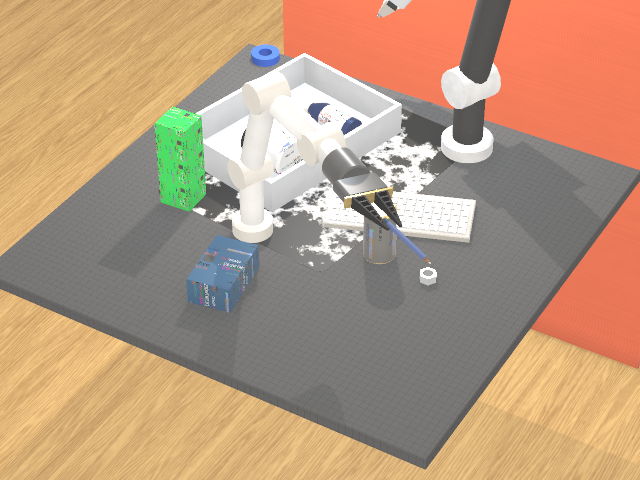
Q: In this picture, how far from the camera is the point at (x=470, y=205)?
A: 3.45 m
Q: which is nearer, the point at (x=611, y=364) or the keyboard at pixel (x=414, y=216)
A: the keyboard at pixel (x=414, y=216)
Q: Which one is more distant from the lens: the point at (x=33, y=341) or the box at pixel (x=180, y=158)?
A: the point at (x=33, y=341)
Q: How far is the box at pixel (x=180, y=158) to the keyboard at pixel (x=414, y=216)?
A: 0.49 m
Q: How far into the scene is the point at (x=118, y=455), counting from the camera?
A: 3.92 m
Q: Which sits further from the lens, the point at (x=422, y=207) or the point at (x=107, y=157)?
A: the point at (x=107, y=157)
